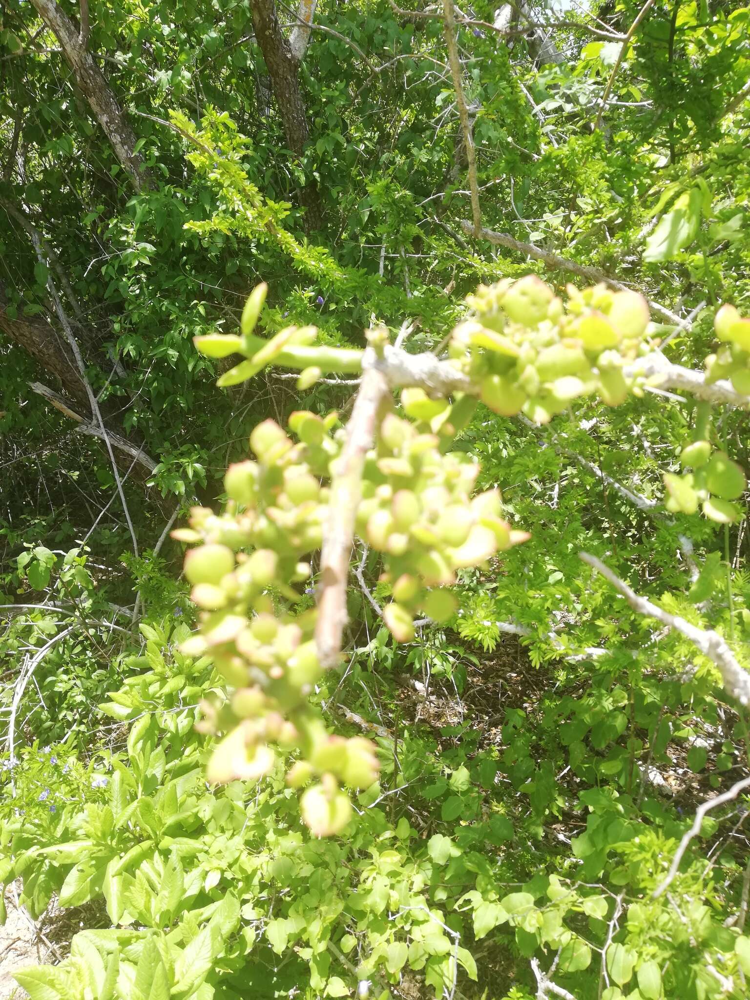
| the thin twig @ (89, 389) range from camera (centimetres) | 107.8 |
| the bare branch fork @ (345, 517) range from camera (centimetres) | 20.1 |
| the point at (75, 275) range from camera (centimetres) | 113.1 |
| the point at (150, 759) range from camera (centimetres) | 63.5 |
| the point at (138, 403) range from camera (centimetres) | 108.4 |
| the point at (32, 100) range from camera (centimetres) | 98.3 |
